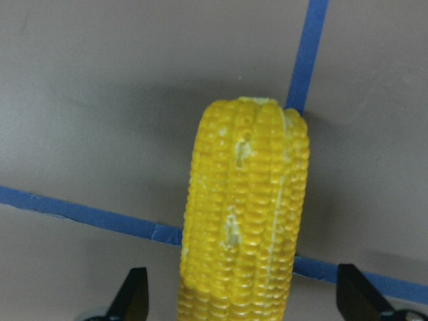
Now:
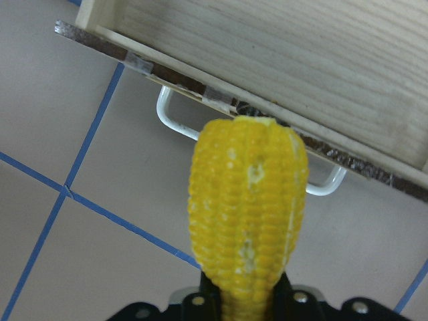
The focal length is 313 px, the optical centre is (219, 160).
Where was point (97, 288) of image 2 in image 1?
out of view
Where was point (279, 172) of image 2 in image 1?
moved
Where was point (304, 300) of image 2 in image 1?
on the gripper
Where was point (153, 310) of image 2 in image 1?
on the gripper
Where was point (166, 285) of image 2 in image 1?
out of view
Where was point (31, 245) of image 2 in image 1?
out of view
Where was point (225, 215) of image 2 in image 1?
moved
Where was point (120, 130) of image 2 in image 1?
out of view
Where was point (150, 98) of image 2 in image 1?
out of view
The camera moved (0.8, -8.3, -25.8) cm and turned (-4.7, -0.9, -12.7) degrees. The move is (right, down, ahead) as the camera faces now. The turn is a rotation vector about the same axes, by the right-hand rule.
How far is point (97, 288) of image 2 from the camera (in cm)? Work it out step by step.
In image 1: out of view, so can't triangulate
Depth ≈ 44.4 cm
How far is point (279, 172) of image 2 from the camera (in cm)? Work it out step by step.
In image 1: it moved, so can't triangulate
Depth ≈ 11.5 cm
